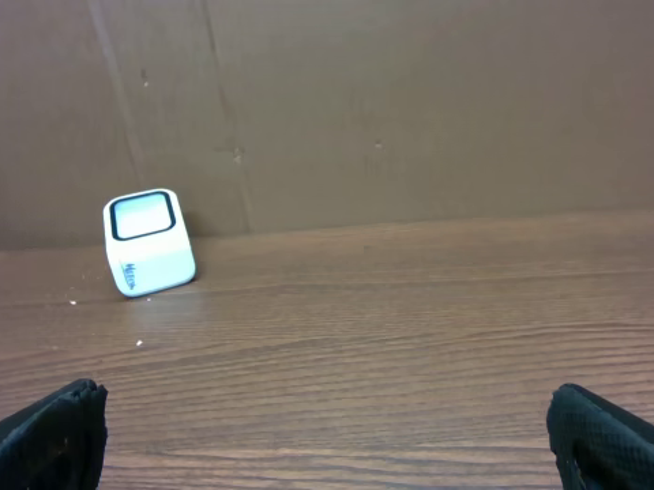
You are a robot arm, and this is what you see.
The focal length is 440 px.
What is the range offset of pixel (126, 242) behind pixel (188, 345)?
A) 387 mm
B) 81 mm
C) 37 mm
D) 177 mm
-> B)
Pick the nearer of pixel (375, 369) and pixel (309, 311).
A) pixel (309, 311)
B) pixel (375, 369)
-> B)
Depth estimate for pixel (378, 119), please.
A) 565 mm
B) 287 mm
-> A)
